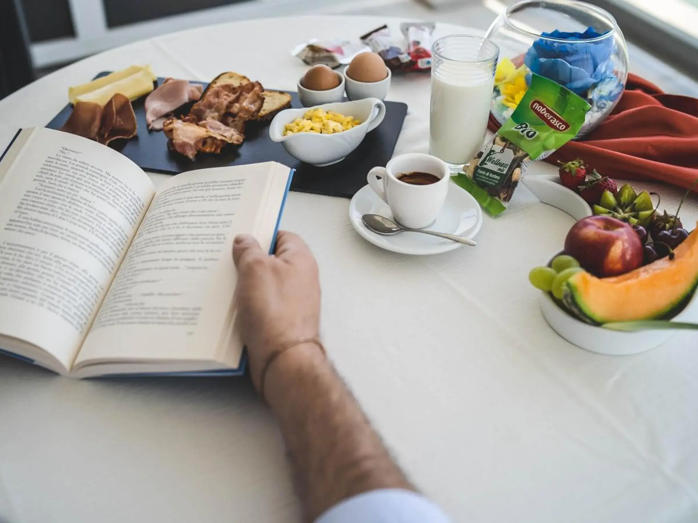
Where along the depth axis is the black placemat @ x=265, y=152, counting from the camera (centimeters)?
About 106 cm.
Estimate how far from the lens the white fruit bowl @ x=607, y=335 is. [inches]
I'd estimate 30 in.
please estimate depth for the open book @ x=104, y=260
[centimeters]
Depth: 83 cm.
